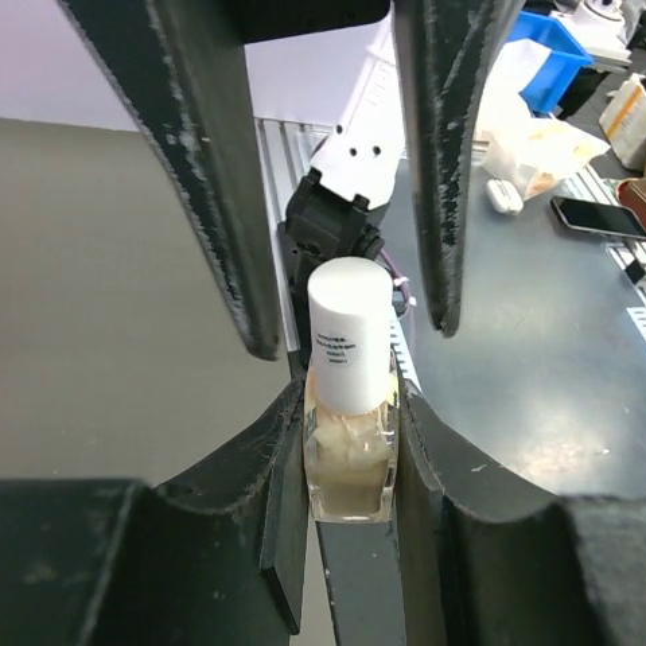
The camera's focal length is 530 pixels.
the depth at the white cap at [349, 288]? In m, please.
approx. 0.093 meters

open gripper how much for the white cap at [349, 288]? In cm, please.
approx. 1.5 centimeters

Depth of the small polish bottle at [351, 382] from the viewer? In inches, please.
approx. 4.0 inches

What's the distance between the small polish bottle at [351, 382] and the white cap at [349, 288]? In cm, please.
approx. 2.0 centimeters

